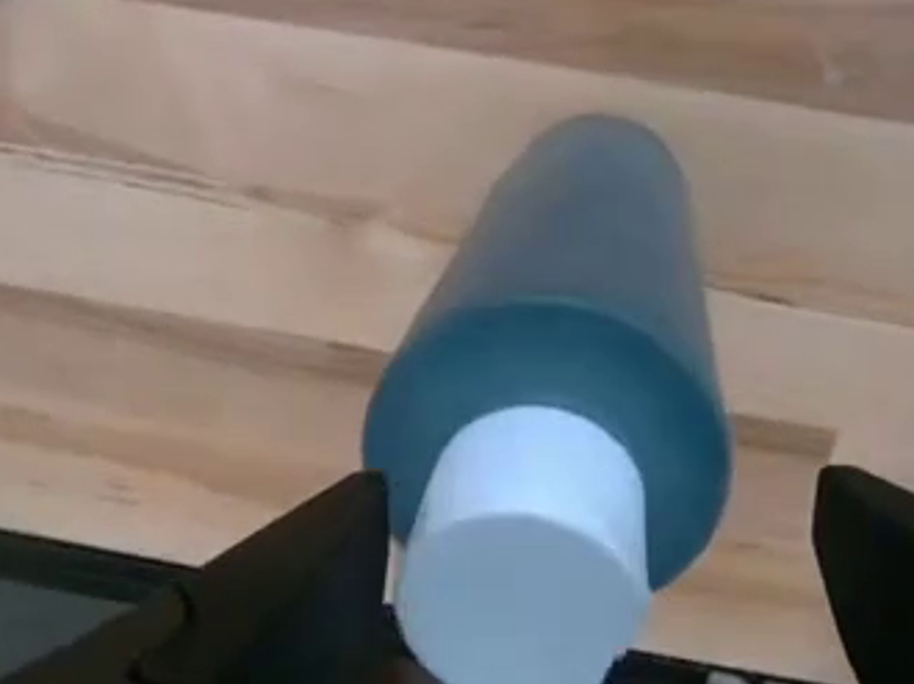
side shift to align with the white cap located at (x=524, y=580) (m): 0.011 to the left
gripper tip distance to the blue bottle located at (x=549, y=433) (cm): 1.7
